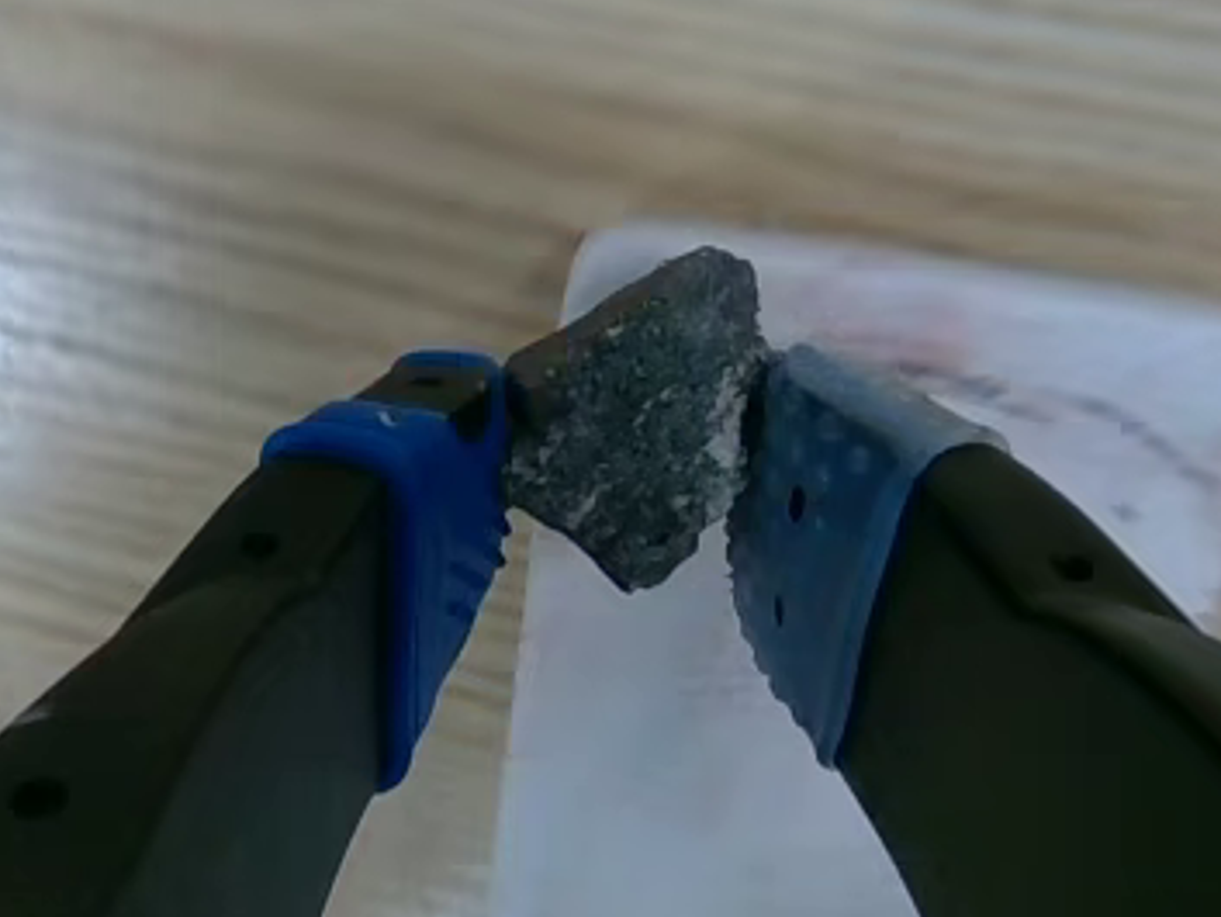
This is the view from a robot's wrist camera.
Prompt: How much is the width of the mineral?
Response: ~2.3 centimeters.

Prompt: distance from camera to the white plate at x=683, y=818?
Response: ~15.1 centimeters.

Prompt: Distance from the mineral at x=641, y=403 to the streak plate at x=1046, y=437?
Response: ~4.0 centimeters.

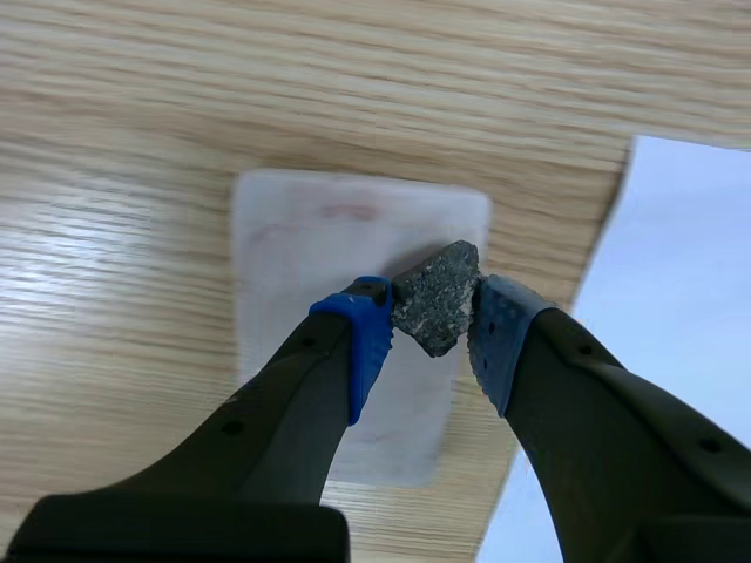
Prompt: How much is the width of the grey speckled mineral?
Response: ~2.2 centimeters.

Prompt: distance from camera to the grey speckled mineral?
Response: ~12.9 centimeters.

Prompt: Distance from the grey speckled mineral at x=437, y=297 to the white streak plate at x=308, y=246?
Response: ~3.8 centimeters.

